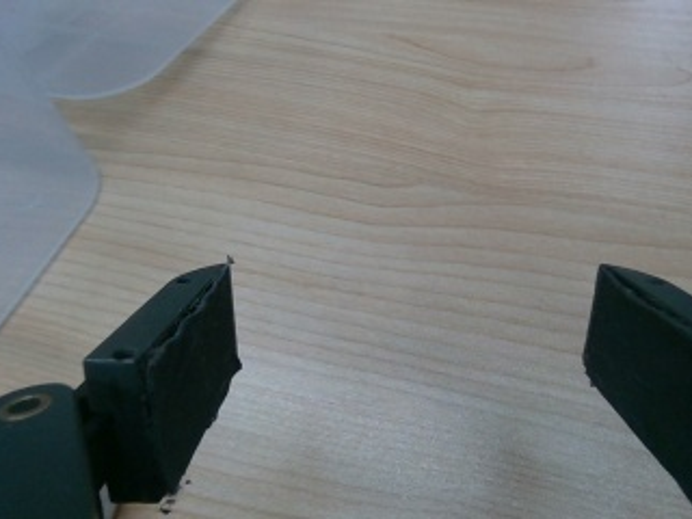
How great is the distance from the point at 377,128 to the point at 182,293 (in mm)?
141

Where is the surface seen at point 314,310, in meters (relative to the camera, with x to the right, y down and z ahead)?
(-0.010, 0.017, 0.155)

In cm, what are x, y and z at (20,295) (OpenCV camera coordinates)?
(-11.3, 1.3, 16.9)

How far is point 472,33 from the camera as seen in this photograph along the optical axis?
0.236 metres

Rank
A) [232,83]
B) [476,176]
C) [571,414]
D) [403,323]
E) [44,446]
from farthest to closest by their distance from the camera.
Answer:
[232,83], [476,176], [403,323], [571,414], [44,446]

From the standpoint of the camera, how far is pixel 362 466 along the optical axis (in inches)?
5.01

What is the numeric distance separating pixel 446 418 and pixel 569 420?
3.4cm

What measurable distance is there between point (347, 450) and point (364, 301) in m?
0.047

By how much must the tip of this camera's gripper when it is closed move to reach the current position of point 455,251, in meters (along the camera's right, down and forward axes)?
(0.024, -0.009, 0.051)

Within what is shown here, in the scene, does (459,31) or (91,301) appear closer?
(91,301)

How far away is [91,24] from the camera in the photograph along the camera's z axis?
26.7cm

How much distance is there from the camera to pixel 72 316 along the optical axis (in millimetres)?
163

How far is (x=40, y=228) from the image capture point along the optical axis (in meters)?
0.186

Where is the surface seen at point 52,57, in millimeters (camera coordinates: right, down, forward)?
(-152, -105, 251)

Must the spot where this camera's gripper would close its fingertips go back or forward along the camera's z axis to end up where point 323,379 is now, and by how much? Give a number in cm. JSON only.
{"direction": "forward", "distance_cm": 3.0}

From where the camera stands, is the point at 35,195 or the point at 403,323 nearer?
the point at 403,323

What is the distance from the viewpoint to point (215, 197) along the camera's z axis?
0.187m

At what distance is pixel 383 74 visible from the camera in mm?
223

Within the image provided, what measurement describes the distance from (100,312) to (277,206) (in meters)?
0.071

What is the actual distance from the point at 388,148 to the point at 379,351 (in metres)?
0.090

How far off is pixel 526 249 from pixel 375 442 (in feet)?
0.272

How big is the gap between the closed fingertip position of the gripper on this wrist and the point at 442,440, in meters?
0.048

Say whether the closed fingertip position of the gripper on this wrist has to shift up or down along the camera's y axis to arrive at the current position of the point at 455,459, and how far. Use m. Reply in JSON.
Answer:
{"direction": "down", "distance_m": 0.048}

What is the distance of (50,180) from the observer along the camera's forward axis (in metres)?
0.200

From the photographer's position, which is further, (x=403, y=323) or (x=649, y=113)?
(x=649, y=113)

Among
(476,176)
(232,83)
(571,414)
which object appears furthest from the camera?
(232,83)

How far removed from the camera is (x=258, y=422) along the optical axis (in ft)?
0.449
